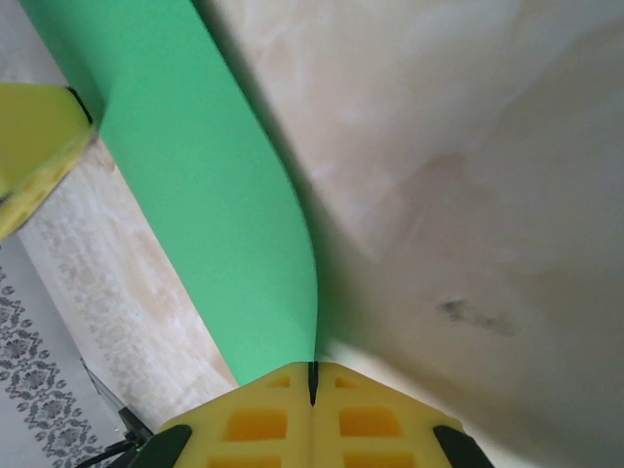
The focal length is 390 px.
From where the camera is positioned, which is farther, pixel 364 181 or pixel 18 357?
pixel 18 357

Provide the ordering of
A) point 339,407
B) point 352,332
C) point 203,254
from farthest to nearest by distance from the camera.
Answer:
point 203,254, point 352,332, point 339,407

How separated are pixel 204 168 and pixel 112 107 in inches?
2.16

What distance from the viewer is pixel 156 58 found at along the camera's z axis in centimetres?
10.7

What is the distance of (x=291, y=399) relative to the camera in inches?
2.85

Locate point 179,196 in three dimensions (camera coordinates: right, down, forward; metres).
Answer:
(-0.046, -0.014, 0.133)

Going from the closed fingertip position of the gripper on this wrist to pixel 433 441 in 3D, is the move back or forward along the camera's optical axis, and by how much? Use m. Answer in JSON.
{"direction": "back", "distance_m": 0.034}

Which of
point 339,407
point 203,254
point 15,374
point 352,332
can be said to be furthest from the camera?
point 15,374

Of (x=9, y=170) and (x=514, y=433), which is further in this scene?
(x=9, y=170)

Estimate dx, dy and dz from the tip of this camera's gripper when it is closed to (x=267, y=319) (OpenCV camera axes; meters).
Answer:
(-0.015, -0.009, 0.032)

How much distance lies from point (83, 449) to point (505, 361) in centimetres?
80.7

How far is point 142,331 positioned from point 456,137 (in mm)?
257

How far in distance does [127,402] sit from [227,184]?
0.478 metres

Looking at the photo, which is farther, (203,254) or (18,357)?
(18,357)

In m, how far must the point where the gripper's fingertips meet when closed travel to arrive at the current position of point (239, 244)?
0.048

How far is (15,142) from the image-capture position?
0.113 m

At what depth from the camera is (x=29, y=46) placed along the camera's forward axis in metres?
0.185

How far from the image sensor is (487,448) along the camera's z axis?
0.276 ft

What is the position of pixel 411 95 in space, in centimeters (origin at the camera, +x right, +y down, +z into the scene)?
(1.7, -2.4, 6.4)

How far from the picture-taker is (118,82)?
12.8 centimetres

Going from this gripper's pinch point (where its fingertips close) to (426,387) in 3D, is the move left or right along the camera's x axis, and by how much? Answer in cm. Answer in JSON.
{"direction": "right", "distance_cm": 2.6}

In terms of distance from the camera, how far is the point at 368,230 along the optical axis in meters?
0.083

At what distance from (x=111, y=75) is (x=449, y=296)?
128 mm

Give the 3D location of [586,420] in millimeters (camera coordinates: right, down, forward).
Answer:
(47, 31, 65)

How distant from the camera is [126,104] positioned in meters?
0.131

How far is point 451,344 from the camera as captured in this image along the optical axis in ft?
0.260

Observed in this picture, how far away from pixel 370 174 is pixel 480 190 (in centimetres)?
2.1
